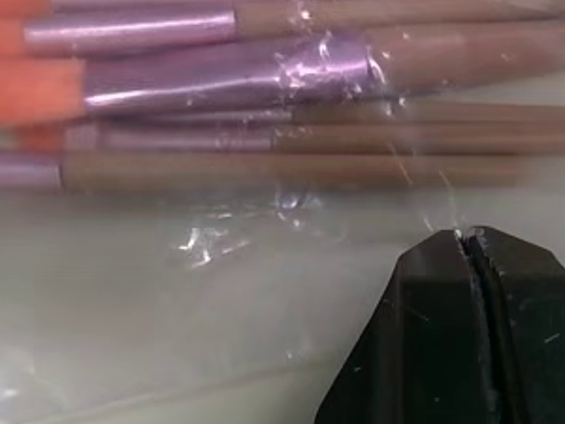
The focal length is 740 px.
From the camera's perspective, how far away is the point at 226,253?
0.099 meters

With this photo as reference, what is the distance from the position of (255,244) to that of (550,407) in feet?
0.163

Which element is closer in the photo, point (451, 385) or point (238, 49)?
point (451, 385)

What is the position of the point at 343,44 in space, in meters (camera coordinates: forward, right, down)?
(0.108, 0.009, -0.025)

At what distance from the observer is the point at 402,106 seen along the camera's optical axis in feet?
0.353

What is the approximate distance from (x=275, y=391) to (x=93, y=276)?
28 millimetres

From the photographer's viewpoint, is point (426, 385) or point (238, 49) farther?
point (238, 49)

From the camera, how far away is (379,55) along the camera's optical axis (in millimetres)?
108

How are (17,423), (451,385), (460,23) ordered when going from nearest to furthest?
1. (451,385)
2. (17,423)
3. (460,23)

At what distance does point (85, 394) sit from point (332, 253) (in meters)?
0.034

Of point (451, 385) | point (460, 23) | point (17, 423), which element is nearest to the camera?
point (451, 385)

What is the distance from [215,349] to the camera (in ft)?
0.305

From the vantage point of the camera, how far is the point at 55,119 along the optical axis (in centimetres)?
10.5

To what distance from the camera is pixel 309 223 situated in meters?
0.101

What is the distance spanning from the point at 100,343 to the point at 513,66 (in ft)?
0.230

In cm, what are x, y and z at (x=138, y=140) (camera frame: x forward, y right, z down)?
(10.4, -1.9, -1.0)

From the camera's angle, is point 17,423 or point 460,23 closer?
point 17,423

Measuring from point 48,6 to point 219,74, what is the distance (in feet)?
0.091

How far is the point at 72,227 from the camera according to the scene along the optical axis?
0.332ft

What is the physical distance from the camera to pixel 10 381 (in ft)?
0.306

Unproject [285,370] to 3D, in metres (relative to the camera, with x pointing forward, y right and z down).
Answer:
(0.090, 0.001, 0.019)

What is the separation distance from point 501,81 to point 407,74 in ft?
0.050

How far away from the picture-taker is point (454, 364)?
64 millimetres
